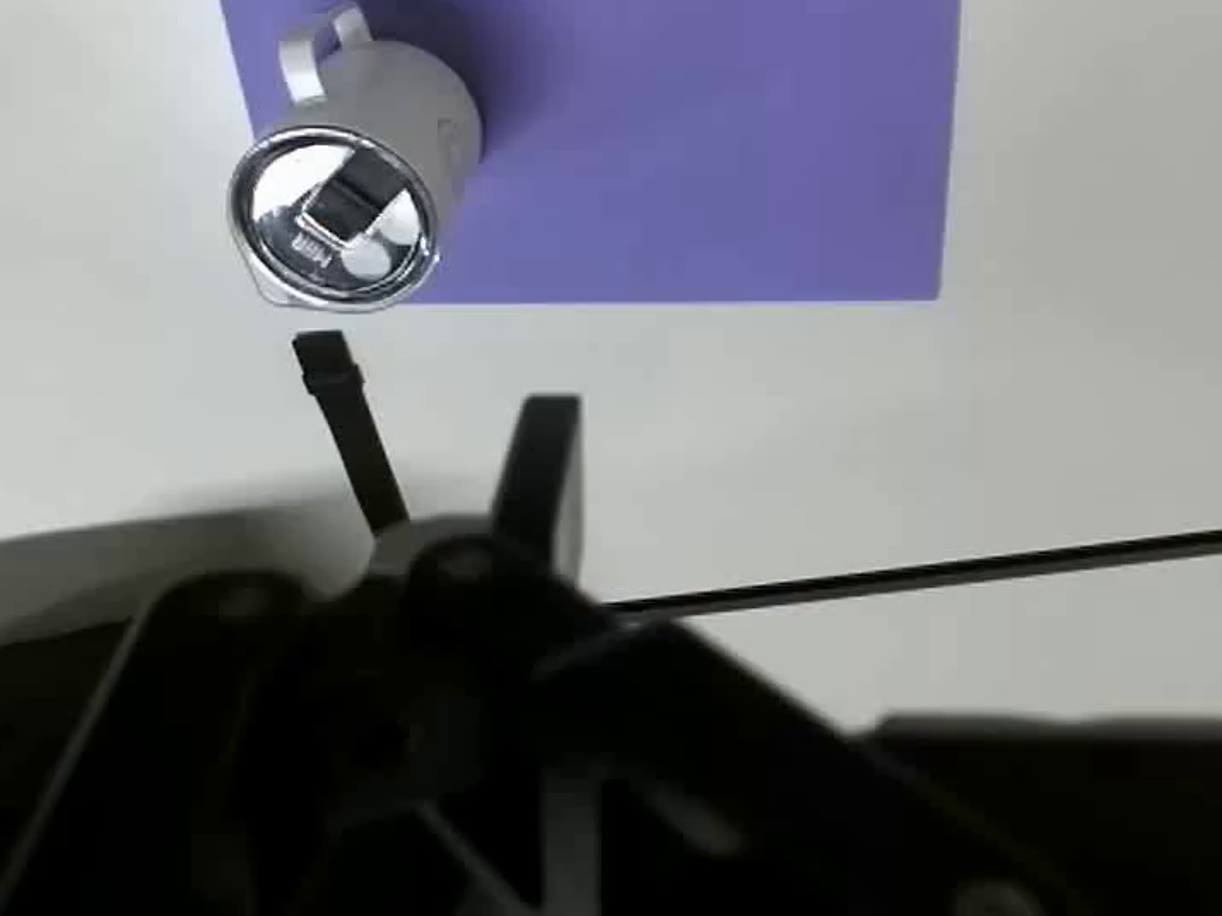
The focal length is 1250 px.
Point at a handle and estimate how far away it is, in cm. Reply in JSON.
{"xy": [337, 29], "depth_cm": 53.3}
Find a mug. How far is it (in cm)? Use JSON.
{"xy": [346, 187], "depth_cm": 50.4}
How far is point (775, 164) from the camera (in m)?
0.595
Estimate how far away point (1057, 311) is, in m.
0.636
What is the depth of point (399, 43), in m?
0.562
